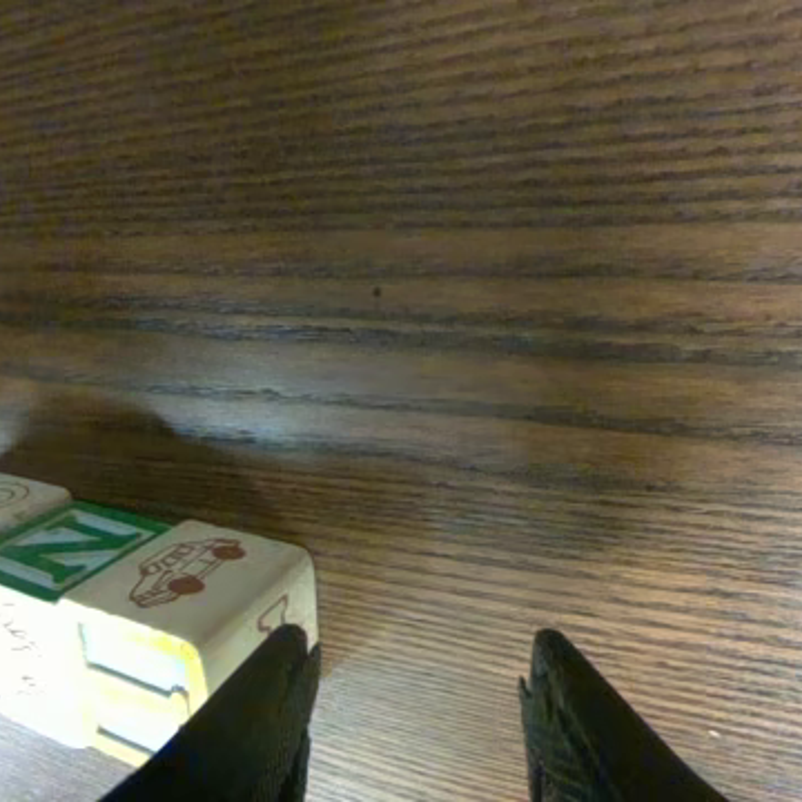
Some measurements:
How far are the pincers' tips from the green-lettered block located at 52,553?

roughly 7.6 cm

